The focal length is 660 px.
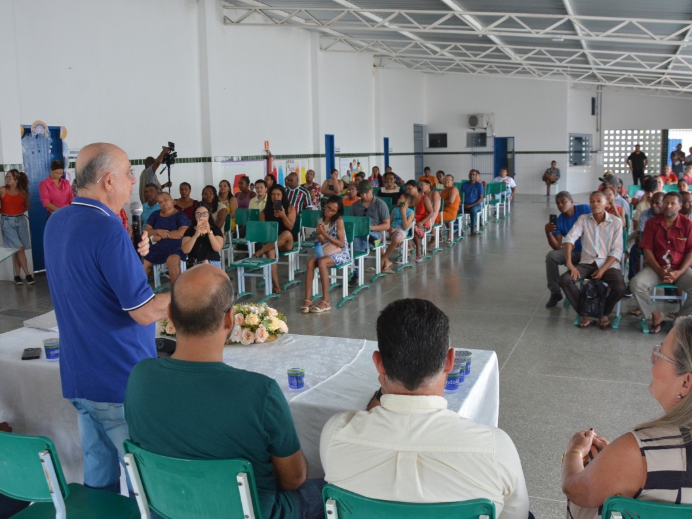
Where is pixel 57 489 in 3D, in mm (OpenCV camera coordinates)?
(-918, 732, 2130)

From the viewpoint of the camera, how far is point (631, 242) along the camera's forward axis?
299 inches

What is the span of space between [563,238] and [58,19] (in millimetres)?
7229

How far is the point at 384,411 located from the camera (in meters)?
1.74

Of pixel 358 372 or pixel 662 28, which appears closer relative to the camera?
pixel 358 372

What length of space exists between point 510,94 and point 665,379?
21.4m

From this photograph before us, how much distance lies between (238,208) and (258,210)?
1109mm

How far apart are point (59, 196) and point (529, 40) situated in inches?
409

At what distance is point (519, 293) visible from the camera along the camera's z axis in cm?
762

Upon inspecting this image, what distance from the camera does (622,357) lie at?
5.24m

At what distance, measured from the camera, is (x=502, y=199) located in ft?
54.1

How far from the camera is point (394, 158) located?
21.0 metres

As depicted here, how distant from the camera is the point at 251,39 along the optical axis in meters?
13.2

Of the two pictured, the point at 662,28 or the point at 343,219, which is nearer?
the point at 343,219

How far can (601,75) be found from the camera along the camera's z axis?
1917 cm

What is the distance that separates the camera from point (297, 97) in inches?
596

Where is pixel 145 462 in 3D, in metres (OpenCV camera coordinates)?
(-0.59, 0.59, 1.95)

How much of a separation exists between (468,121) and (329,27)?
29.9 feet

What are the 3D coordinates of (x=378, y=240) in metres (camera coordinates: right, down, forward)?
(0.41, -0.24, 8.38)

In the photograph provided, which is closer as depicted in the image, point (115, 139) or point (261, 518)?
point (261, 518)

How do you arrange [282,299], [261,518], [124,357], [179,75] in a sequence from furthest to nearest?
[179,75], [282,299], [124,357], [261,518]

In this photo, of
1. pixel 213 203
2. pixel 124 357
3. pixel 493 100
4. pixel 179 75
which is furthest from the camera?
pixel 493 100

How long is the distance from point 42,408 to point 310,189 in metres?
9.50
